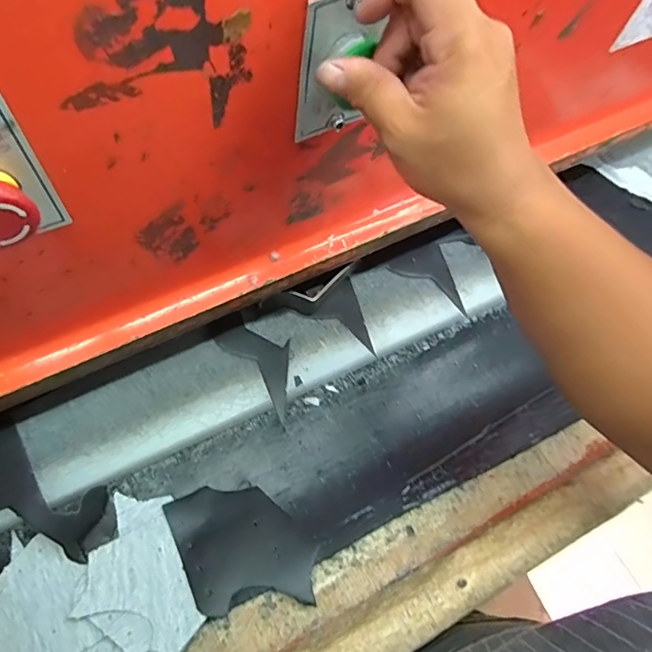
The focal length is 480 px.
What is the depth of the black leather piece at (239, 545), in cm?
42.6
